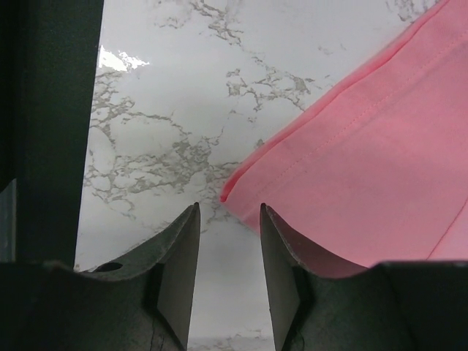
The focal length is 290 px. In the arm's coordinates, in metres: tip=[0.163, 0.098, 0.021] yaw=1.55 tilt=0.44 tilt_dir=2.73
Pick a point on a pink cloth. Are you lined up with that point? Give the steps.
Pink cloth: pixel (364, 175)
Spot straight below the gripper: (224, 202)
Error right in the image ≈ 0.084 m
Error up in the image ≈ 0.011 m
Image right, in the arm's axes = (cos(yaw), sin(yaw)) = (cos(1.55), sin(1.55)) = (0.021, 1.000)
Image up, in the arm's axes = (-sin(yaw), cos(yaw)) = (-1.000, 0.021)
Move = error right · image right + error up · image up = 0.084 · (0.021, 1.000) + 0.011 · (-1.000, 0.021) = (-0.009, 0.084) m
Target = tip + move = (0.163, 0.098) + (-0.009, 0.084) = (0.154, 0.182) m
Length of the move = √((-0.009)² + 0.084²) = 0.084 m
Lined up (within 0.02 m)? 0.084 ≥ 0.02, so no
